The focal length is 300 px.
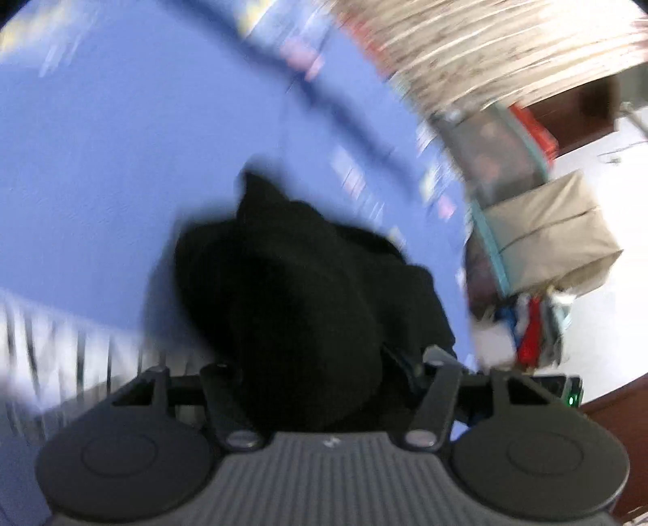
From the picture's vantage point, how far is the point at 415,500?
41mm

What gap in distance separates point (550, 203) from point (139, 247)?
1105 mm

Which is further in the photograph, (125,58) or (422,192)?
(422,192)

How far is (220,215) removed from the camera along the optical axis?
8.37 inches

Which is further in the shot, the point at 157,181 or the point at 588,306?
the point at 588,306

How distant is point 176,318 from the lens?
6.04 inches

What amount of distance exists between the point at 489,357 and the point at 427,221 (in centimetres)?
45.9

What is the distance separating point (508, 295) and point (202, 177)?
3.055ft

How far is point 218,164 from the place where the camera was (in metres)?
0.227

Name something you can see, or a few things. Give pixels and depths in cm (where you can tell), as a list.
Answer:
- blue bed sheet (101, 182): 13.3 cm
- pants (292, 291)

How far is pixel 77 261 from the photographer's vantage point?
11.1cm

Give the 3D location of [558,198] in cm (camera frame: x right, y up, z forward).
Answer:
(77.5, 27.6, 79.9)

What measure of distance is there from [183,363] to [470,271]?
3.083 ft

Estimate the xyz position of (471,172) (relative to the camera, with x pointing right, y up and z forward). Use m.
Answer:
(0.563, 0.431, 1.079)

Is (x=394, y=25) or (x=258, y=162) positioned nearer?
(x=258, y=162)

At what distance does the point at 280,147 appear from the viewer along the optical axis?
1.061 feet

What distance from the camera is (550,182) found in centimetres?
83.2

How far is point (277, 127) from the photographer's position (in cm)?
33.7
